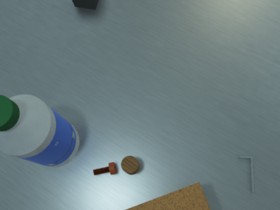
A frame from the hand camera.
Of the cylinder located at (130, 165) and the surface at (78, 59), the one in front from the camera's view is the cylinder located at (130, 165).
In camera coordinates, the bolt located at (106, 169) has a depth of 36.8 cm.
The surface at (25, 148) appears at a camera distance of 28.4 cm.
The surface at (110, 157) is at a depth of 38.3 cm.
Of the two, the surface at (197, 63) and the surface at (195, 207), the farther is the surface at (197, 63).
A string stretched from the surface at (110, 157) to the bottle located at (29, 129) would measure 13.1 cm.
